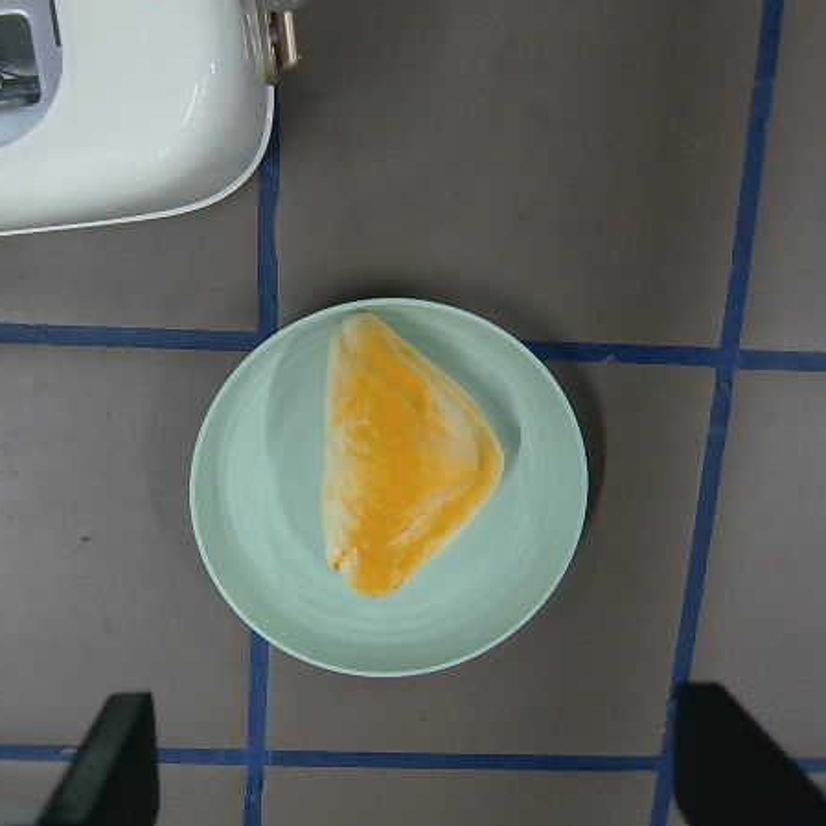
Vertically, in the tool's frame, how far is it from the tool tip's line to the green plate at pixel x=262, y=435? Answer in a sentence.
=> Seen from the wrist camera, the green plate sits off the gripper axis vertically, at 1.4 cm up.
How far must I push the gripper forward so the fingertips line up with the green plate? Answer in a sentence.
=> The along-axis distance from the fingertips to the green plate works out to 27.7 cm.
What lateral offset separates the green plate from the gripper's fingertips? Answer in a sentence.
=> Taken left-right from the claw, the green plate is located 5.6 cm to the left.
